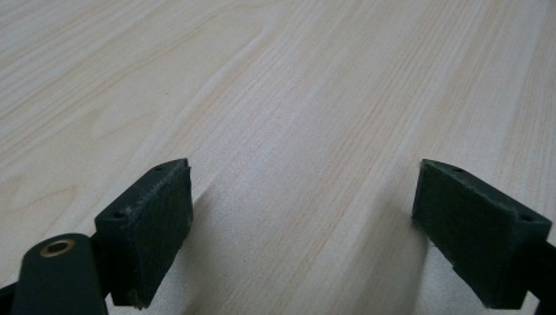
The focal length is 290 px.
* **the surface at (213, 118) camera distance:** 12.3 cm
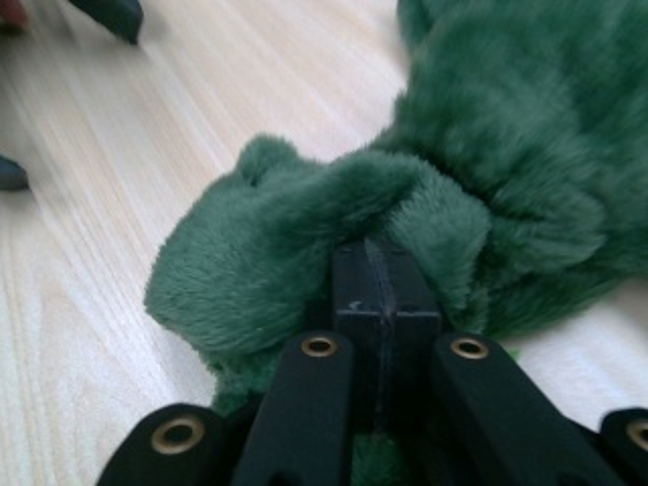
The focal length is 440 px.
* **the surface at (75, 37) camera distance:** 20.9 cm
